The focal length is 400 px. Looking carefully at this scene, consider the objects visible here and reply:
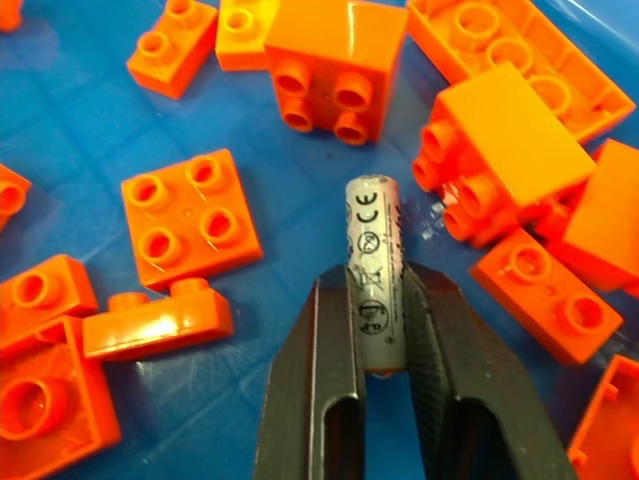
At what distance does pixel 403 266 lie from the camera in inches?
3.68

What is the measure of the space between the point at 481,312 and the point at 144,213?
9.3 centimetres

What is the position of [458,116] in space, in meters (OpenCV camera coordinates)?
(0.032, -0.027, 0.088)

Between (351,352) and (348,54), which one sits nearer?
(351,352)

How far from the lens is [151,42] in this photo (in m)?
0.122

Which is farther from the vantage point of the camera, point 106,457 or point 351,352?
point 106,457

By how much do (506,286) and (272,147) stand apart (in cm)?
7.4

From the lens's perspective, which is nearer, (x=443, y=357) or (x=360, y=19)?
(x=443, y=357)

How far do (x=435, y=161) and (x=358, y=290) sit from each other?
0.124ft

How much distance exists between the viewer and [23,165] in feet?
0.384

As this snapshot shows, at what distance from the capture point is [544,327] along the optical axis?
9.1 centimetres

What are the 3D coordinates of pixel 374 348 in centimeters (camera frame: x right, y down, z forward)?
(1.3, 2.4, 8.6)

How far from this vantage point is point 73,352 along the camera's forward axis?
0.286 ft

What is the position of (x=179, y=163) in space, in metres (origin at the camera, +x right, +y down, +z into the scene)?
(-0.038, -0.021, 0.109)

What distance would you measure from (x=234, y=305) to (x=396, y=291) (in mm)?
43

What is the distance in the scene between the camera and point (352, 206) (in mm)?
98

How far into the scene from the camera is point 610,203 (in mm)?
93

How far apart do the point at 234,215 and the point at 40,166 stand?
6.4cm

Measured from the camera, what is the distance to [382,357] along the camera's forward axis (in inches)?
3.36

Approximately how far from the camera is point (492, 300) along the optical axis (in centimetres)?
10.2

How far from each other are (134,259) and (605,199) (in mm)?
121
